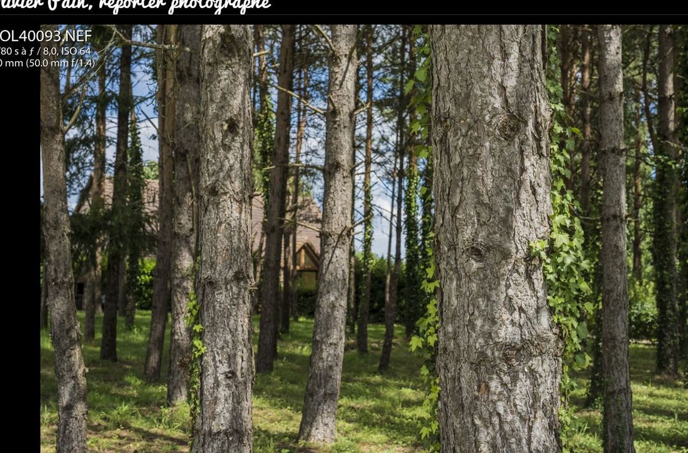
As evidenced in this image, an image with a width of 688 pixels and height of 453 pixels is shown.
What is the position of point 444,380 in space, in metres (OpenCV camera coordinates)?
(0.47, 0.72, 3.18)

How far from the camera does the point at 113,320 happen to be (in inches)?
569

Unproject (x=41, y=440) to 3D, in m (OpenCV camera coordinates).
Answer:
(-3.79, 2.69, 8.60)

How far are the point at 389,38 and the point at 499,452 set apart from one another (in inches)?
645

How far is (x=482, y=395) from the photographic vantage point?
9.93 ft

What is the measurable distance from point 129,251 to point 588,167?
34.0 feet

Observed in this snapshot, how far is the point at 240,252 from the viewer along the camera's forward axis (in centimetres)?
633

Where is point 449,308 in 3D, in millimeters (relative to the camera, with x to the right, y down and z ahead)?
(479, 374, 3116)

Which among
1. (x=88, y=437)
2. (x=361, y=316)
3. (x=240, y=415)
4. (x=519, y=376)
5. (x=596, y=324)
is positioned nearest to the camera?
(x=519, y=376)

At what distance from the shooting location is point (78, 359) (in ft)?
22.7

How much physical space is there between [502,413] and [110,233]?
43.3 ft

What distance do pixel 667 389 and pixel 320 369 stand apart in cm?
930

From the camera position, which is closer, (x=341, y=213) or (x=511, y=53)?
(x=511, y=53)

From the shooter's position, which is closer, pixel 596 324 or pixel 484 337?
pixel 484 337

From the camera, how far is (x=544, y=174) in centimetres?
311

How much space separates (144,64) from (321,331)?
930 centimetres

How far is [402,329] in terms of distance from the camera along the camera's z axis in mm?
26241

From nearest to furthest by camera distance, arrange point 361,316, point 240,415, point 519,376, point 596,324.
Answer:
1. point 519,376
2. point 240,415
3. point 596,324
4. point 361,316

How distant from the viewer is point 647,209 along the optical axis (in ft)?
83.3

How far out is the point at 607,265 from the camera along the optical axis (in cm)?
908

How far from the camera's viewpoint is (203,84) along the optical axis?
21.3ft

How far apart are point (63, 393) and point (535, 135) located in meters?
5.67

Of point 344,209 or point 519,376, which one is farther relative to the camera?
point 344,209
